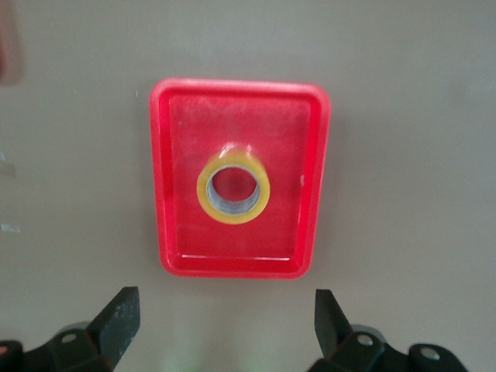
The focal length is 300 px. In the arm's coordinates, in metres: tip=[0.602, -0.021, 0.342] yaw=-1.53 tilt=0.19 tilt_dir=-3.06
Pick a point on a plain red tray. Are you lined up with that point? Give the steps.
Plain red tray: pixel (277, 120)
Going straight down, the gripper lands at: (238, 166)
Error right in the image ~ 0.062 m
Error up in the image ~ 0.062 m
Image right, in the arm's axes = (cos(yaw), sin(yaw)) = (cos(-1.53), sin(-1.53)) = (0.041, -0.999)
Image up, in the arm's axes = (-sin(yaw), cos(yaw)) = (0.999, 0.041)
Move = error right * image right + error up * image up = 0.062 * (0.041, -0.999) + 0.062 * (0.999, 0.041) = (0.064, -0.059) m
New position = tip + move = (0.602, -0.021) + (0.064, -0.059) = (0.666, -0.080) m
Length of the move = sqrt(0.064**2 + (-0.059)**2) = 0.087 m
Lined up (within 0.02 m)? 0.087 >= 0.02, so no
